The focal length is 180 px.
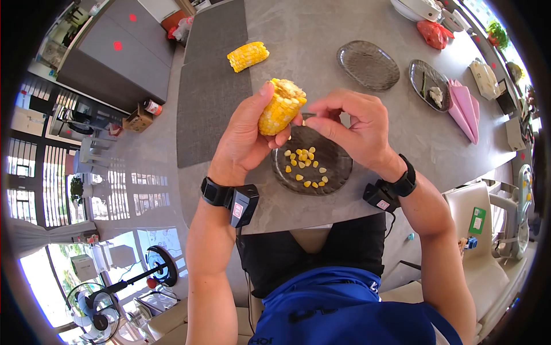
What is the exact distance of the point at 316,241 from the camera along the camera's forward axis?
1.885 ft

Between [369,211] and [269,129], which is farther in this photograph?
[369,211]

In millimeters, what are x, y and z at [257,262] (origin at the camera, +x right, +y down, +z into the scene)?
(-63, 279, 499)

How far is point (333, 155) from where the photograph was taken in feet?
1.036

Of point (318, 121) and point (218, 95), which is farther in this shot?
point (218, 95)

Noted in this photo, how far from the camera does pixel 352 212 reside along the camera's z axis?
0.302 m

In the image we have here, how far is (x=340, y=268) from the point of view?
1.379ft

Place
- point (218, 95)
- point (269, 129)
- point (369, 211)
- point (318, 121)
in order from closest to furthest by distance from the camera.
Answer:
point (318, 121)
point (269, 129)
point (369, 211)
point (218, 95)

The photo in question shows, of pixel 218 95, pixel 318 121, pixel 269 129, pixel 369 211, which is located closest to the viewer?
pixel 318 121

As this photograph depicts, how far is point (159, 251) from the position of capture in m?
1.248

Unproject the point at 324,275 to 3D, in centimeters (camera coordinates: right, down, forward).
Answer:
(13.0, 28.0, 41.4)

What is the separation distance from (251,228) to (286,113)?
224mm

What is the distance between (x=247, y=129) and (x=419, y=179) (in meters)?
0.280

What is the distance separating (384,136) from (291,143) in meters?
0.177

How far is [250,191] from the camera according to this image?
24.5 centimetres

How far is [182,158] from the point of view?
1.174 feet

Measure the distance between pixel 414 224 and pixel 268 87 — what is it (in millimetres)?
346

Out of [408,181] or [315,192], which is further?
[315,192]

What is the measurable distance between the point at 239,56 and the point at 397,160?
0.355 meters

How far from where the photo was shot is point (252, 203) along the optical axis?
9.75 inches

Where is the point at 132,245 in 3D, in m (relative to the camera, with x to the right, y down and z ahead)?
(-2.488, 1.242, 2.086)

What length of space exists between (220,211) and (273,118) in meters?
0.166

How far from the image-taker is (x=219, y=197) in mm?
258
